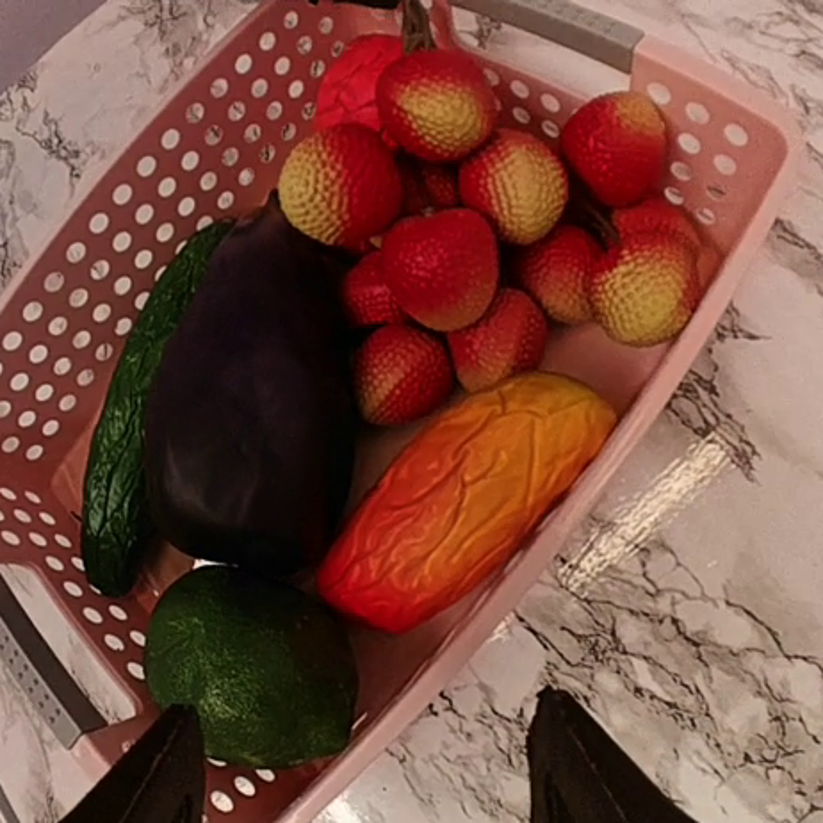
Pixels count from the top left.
Give the horizontal offset in the image from the fingertips to the eggplant. Give it in cm. Answer in JSON. Use signs: + is left.
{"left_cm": 3.2}
Along the approach axis only, how far from the fingertips to the eggplant in cm? Answer in JSON.
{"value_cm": 10.7}
In its own camera frame, must the tool tip rise or drop to point straight at the eggplant? Answer in JSON.
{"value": "up"}
